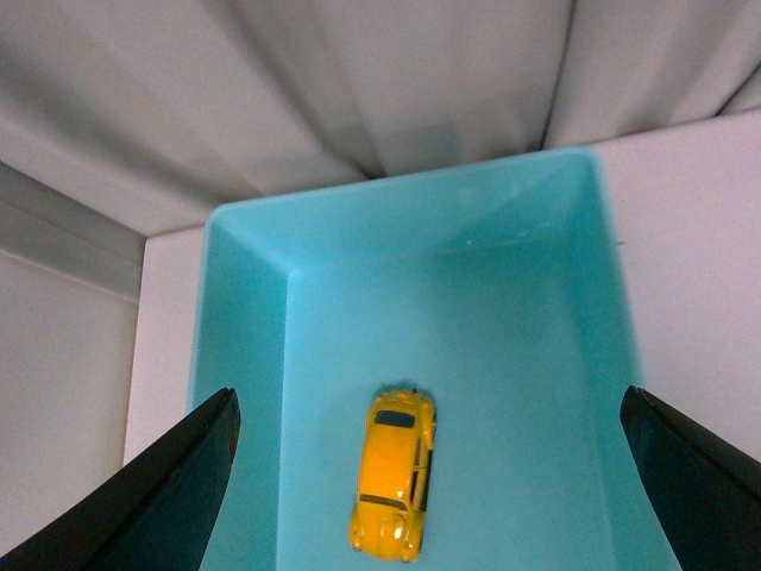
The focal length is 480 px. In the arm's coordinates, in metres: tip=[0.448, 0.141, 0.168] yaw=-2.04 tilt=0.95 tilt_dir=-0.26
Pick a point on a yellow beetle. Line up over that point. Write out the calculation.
Yellow beetle: at (387, 520)
Where the gripper would land: (486, 460)
Offset right in the image: about -0.060 m
Offset up in the image: about -0.036 m
Image right, in the arm's axes = (cos(yaw), sin(yaw)) = (cos(-2.04), sin(-2.04)) = (-0.452, -0.892)
Image up, in the arm's axes = (-sin(yaw), cos(yaw)) = (0.892, -0.452)
Move = offset right * image right + offset up * image up = -0.060 * (-0.452, -0.892) + (-0.036) * (0.892, -0.452) = (-0.005, 0.070) m
Goal = tip + move = (0.448, 0.141) + (-0.005, 0.070) = (0.443, 0.211) m
Distance to move = sqrt((-0.005)^2 + 0.070^2) = 0.070 m
Lined up before moving (within 0.02 m)? 0.070 >= 0.02, so no
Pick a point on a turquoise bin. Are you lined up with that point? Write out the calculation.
Turquoise bin: at (466, 284)
Where the gripper would land: (486, 460)
Offset right in the image: about -0.005 m
Offset up in the image: about 0.124 m
Image right, in the arm's axes = (cos(yaw), sin(yaw)) = (cos(-2.04), sin(-2.04)) = (-0.452, -0.892)
Image up, in the arm's axes = (-sin(yaw), cos(yaw)) = (0.892, -0.452)
Move = offset right * image right + offset up * image up = -0.005 * (-0.452, -0.892) + 0.124 * (0.892, -0.452) = (0.113, -0.052) m
Goal = tip + move = (0.448, 0.141) + (0.113, -0.052) = (0.561, 0.089) m
Distance to move = sqrt(0.113^2 + (-0.052)^2) = 0.124 m
Lined up (within 0.02 m)? 0.124 >= 0.02, so no
